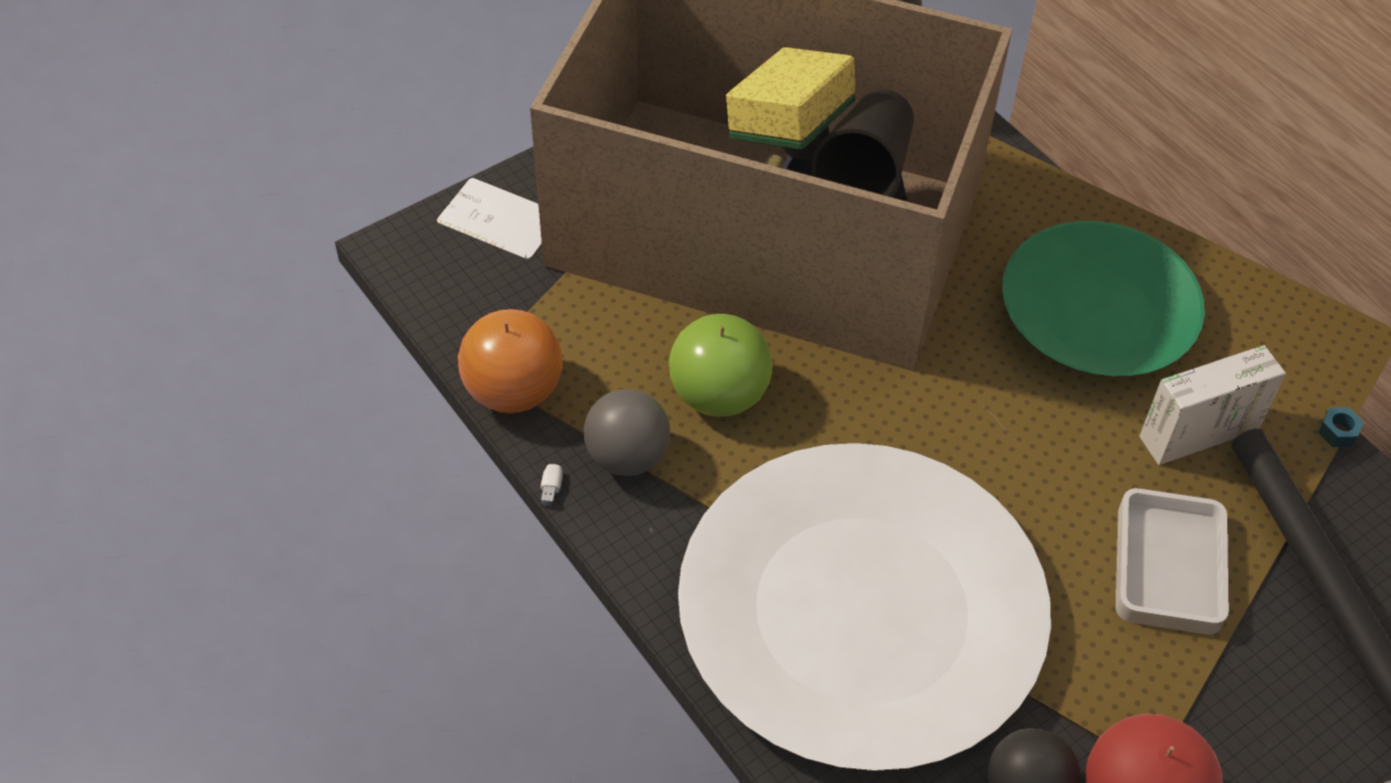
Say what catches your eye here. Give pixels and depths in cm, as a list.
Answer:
- box [1211, 404]: 121.1 cm
- ball [627, 432]: 119.6 cm

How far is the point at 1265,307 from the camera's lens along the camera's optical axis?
1344mm

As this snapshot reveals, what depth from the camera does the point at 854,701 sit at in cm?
113.5

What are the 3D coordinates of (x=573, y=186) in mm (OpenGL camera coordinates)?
(-89, 150, -1270)

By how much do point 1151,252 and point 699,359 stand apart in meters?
0.382

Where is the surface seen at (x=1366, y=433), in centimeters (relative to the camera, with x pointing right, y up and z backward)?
(64.4, -4.1, -166.6)

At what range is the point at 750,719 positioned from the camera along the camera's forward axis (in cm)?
110.9

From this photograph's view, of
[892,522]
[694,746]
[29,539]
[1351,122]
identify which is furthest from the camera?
[29,539]

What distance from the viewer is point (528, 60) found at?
2.590m

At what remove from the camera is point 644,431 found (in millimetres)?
1199

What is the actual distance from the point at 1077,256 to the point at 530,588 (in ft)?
3.012

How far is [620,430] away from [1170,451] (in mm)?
395

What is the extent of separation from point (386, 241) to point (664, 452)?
31.4 centimetres

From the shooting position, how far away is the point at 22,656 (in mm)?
1991

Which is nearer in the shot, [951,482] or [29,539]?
[951,482]

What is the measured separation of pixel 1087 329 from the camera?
1.323 m

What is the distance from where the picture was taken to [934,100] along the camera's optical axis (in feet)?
4.426
